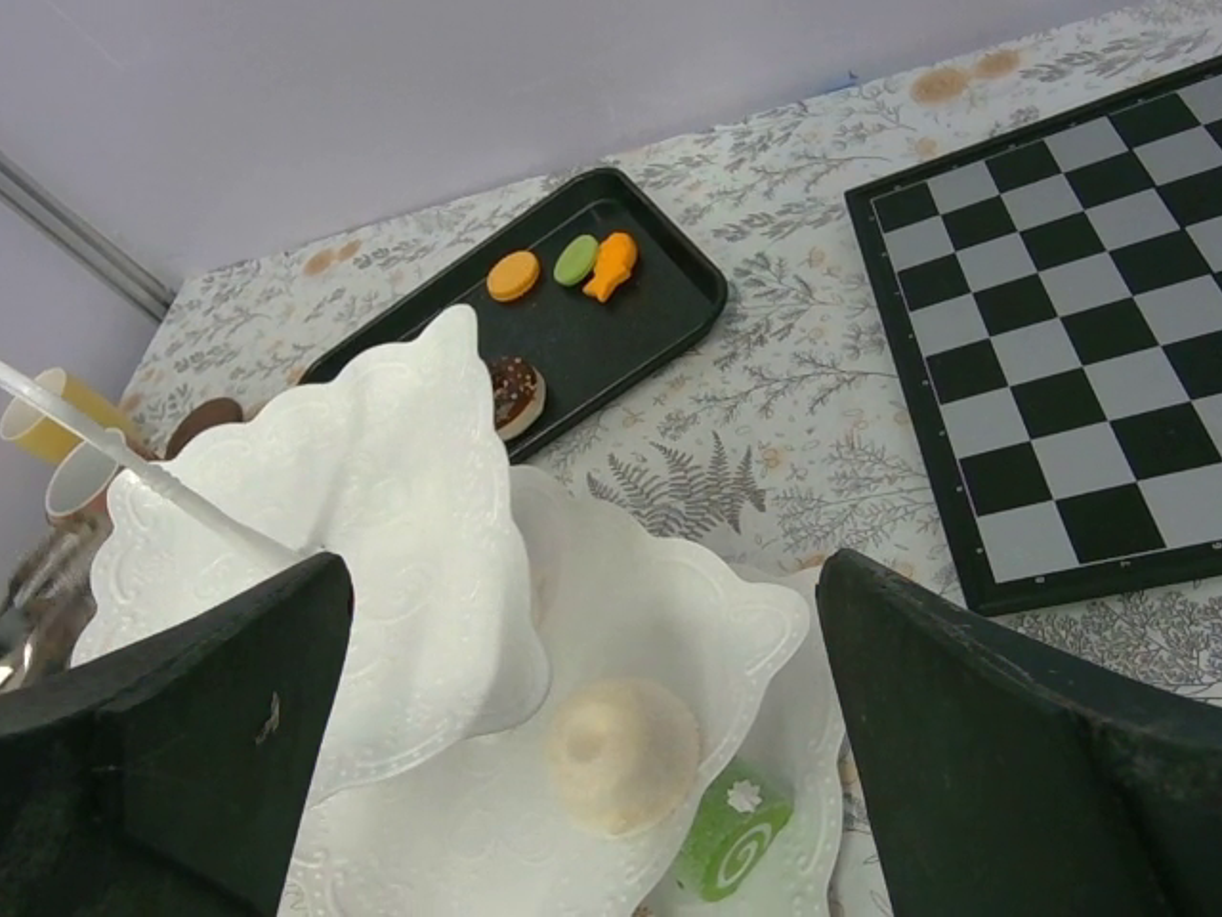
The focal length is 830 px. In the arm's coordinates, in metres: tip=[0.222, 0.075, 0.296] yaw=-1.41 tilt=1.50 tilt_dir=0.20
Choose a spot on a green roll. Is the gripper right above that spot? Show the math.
Green roll: at (732, 822)
Spot straight below the gripper: (868, 845)
Offset right in the image ≈ -0.050 m
Offset up in the image ≈ 0.008 m
Image right, in the arm's axes = (cos(yaw), sin(yaw)) = (cos(-1.41), sin(-1.41)) = (0.160, -0.987)
Image up, in the arm's axes = (-sin(yaw), cos(yaw)) = (0.987, 0.160)
Move = offset right × image right + offset up × image up = -0.050 × (0.160, -0.987) + 0.008 × (0.987, 0.160) = (0.000, 0.051) m
Target = tip + move = (0.222, 0.075) + (0.000, 0.051) = (0.222, 0.126) m
Length of the move = √(0.000² + 0.051²) = 0.051 m
Lined up (within 0.02 m)? 0.051 ≥ 0.02, so no
